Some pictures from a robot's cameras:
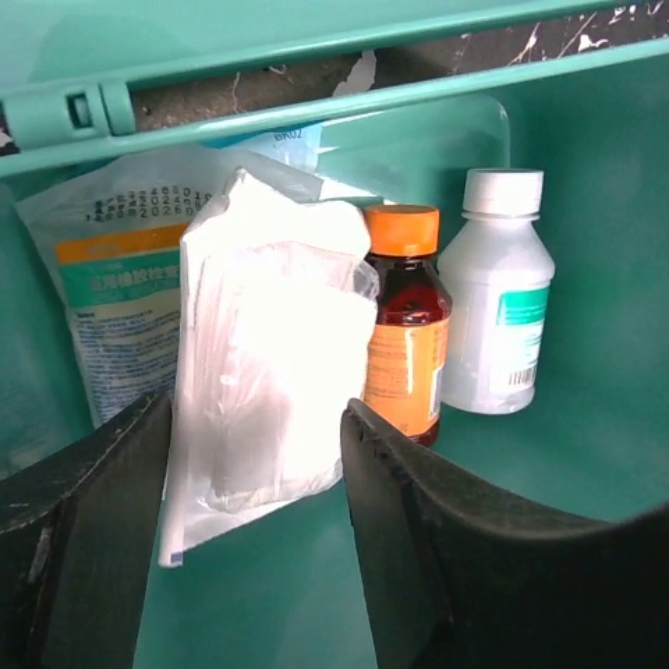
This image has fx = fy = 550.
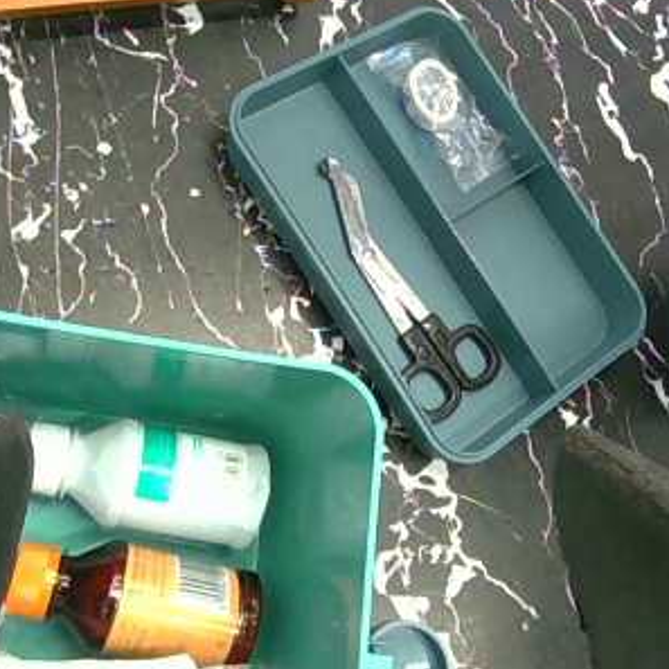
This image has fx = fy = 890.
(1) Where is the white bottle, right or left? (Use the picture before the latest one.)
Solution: right
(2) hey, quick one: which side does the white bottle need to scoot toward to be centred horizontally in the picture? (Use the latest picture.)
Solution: right
